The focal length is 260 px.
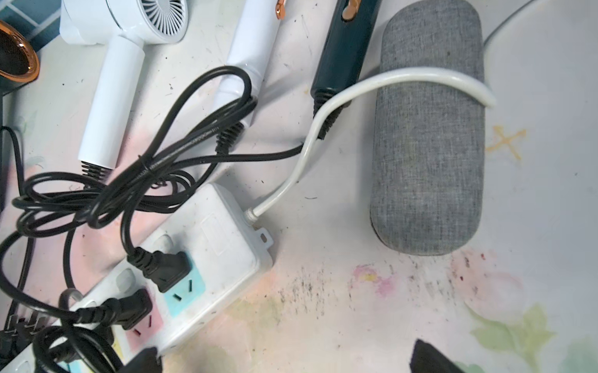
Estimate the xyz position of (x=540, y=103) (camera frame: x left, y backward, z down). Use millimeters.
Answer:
(-153, -184, -49)

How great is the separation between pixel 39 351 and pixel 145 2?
11.05 inches

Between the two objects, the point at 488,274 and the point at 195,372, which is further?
the point at 195,372

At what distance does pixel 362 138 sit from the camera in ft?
0.686

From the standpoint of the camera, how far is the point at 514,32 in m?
0.201

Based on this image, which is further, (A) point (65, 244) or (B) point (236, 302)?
(A) point (65, 244)

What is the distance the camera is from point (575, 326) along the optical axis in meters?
0.150

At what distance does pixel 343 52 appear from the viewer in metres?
0.196

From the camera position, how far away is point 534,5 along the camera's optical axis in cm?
20.0

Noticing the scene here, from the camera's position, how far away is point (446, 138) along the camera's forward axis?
0.161 meters

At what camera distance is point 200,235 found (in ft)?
0.598

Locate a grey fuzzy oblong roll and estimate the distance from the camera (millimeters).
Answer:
[427, 128], 163 millimeters

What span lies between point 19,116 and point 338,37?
17.94 inches

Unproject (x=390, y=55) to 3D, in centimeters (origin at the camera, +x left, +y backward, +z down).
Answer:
(-6.0, -18.4, -8.0)

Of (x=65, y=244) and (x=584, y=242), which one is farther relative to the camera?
(x=65, y=244)

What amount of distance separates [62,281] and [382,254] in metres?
0.324

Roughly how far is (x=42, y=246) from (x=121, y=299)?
0.681 feet

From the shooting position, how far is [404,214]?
15.7 centimetres
